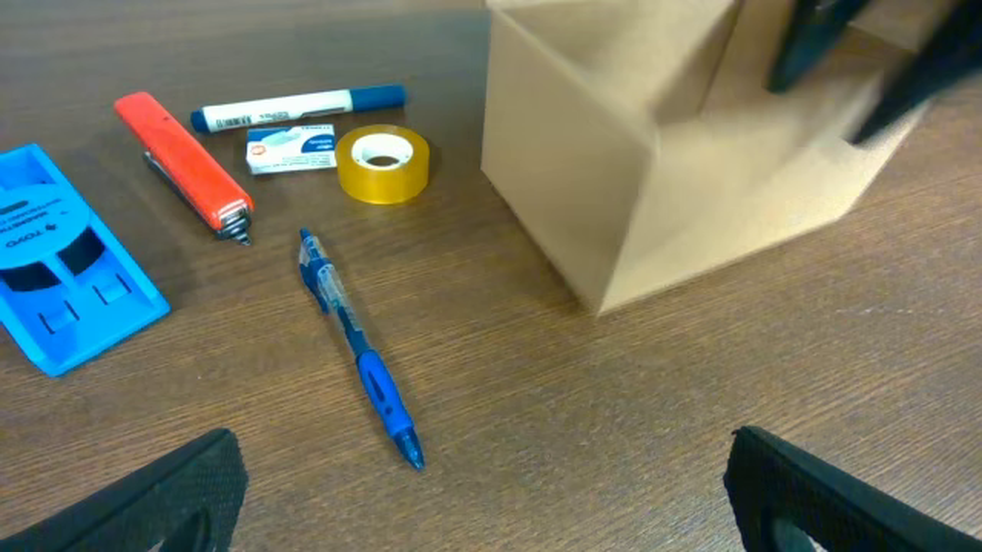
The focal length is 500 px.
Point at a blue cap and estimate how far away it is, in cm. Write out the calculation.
Position in the image: (384, 97)
Edges: (351, 100), (406, 93)
Apparent size = √((406 - 351)² + (100 - 93)²) = 55 px
True size ≈ 3.9 cm
Distance from the camera = focal length × true size / apparent size = 500 × 3.9 / 55 = 35.5 cm
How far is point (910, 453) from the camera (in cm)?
23.4
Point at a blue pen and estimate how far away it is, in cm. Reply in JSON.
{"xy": [318, 273], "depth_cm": 25.1}
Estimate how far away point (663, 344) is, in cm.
25.7
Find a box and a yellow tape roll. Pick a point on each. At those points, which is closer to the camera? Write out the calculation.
Box: at (663, 169), depth ≈ 19.3 cm
Yellow tape roll: at (384, 152), depth ≈ 31.5 cm
Compare the depths: 19.3 < 31.5
Closer: box
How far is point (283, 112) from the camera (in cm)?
32.7
